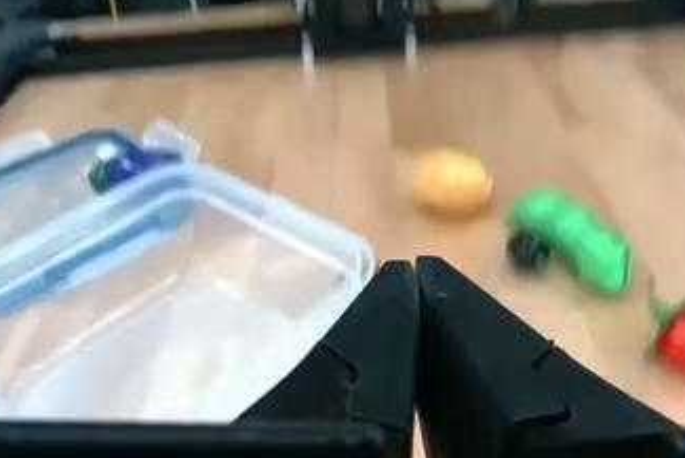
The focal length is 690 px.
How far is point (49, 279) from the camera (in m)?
0.418
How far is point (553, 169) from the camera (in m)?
0.497
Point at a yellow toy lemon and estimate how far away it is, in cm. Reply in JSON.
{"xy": [452, 178], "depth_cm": 44.4}
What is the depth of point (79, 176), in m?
0.530
